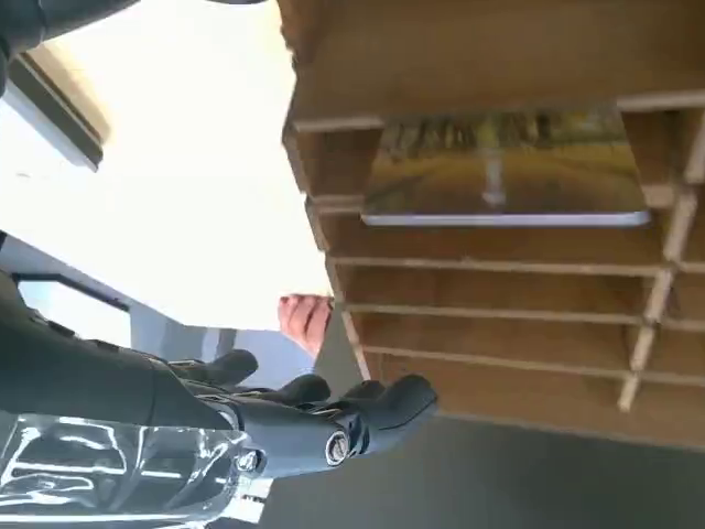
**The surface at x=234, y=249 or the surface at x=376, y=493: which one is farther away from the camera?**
surface at x=234, y=249

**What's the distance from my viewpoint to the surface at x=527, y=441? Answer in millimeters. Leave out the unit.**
283

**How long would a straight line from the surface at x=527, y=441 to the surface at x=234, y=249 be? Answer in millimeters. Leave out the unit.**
295

